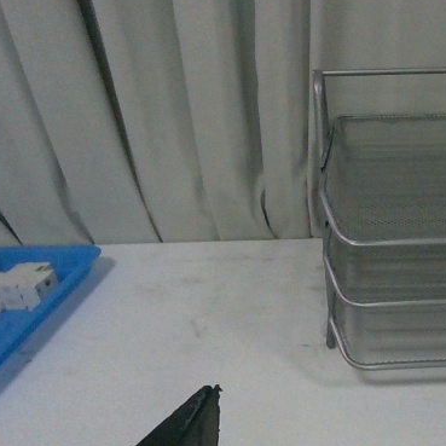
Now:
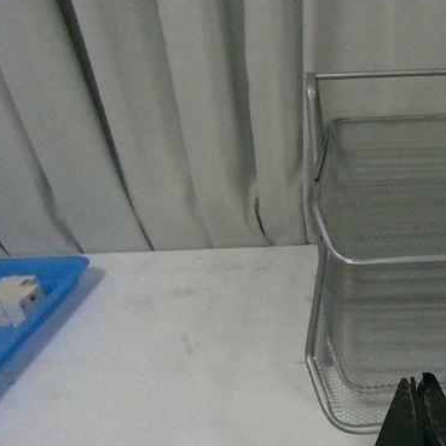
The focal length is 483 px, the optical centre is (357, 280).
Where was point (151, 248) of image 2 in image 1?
[160, 240]
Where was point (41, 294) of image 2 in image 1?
[55, 279]
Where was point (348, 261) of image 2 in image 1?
[352, 243]
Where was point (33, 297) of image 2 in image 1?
[48, 282]
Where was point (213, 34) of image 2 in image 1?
[225, 34]
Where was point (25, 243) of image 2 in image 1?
[39, 234]
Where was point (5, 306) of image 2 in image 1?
[21, 290]
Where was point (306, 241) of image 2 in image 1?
[310, 234]
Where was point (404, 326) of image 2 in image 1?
[403, 313]
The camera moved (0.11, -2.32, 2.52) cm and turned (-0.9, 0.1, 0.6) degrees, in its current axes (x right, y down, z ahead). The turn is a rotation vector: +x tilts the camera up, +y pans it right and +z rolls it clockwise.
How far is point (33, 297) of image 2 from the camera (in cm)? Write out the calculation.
Match in image 1: (48, 282)
Lens distortion: small
With the camera's turn undone = (48, 282) rotated by (0.9, -0.1, -0.6) degrees = (47, 278)
Parallax in y = 278 − 297 = -19 px
Pixels from centre = 278 − 280 = -2 px
Depth = (focal length × move down − pixels from centre × move ahead) ÷ parallax = (483 × (-2.32) − (-2) × 2.52) ÷ (-19) = (-1120.56 − (-5.04)) ÷ (-19) = -1115.52 ÷ (-19) = 58.7 cm
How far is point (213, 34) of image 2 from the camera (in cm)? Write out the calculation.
Match in image 1: (225, 34)
Lens distortion: small
With the camera's turn undone = (225, 34) rotated by (0.9, -0.1, -0.6) degrees = (220, 26)
Parallax in y = 26 − 34 = -8 px, too small to triangulate
Depth ≈ 55.1 cm
